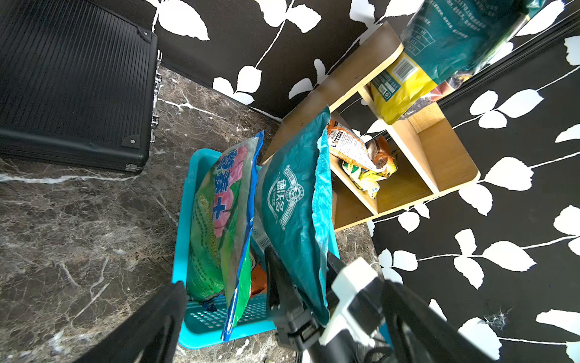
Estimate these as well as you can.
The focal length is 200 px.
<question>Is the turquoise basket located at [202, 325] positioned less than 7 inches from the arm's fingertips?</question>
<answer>Nope</answer>
